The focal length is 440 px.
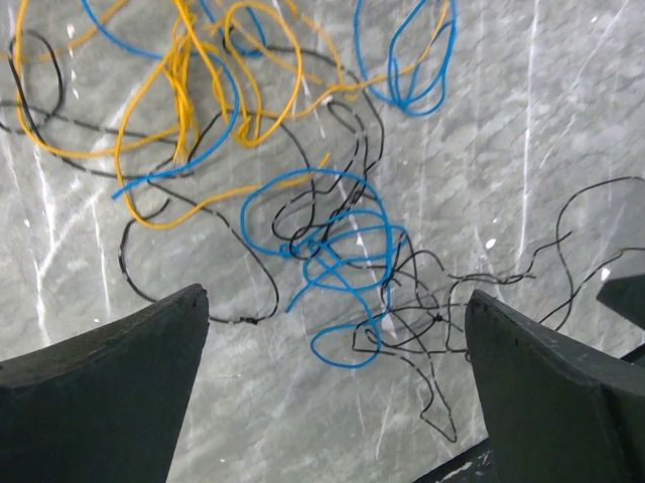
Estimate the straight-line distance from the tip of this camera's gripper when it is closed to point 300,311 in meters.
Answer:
0.114

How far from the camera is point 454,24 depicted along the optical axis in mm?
262

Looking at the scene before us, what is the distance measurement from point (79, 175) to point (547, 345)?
22.3 centimetres

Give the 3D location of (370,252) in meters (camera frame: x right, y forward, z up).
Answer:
(0.030, 0.266, -0.006)

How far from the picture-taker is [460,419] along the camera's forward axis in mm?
295

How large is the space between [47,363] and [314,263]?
7.12 inches

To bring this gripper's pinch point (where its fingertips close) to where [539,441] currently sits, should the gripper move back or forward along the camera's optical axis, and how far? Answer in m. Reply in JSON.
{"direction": "back", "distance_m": 0.063}

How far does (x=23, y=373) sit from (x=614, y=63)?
36.9cm

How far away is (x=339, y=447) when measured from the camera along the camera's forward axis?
0.275 m

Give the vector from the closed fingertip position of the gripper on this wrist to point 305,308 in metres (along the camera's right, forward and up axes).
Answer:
(-0.015, 0.111, -0.021)

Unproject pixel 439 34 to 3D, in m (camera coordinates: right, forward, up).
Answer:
(0.072, 0.261, 0.127)

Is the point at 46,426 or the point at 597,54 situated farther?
the point at 597,54

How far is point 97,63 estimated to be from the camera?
22.1 cm

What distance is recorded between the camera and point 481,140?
0.275 metres

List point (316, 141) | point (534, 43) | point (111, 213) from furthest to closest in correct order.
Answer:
point (534, 43), point (316, 141), point (111, 213)

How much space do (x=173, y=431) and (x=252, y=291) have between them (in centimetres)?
13.0

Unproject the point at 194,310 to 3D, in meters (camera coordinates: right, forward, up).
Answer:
(-0.039, 0.137, -0.021)

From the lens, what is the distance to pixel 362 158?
258 mm

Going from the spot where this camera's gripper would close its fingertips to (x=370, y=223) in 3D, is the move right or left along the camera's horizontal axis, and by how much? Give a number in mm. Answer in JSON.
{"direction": "right", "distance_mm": 24}

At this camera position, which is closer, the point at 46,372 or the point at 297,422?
the point at 46,372

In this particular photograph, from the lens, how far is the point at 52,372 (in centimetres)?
7.8

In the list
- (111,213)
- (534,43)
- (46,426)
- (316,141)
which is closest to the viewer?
(46,426)

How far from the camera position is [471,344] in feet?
0.453

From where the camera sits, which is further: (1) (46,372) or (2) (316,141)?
(2) (316,141)

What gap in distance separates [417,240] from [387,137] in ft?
0.220

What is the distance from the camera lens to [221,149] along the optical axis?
239mm

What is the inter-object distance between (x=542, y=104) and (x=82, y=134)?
0.909 feet
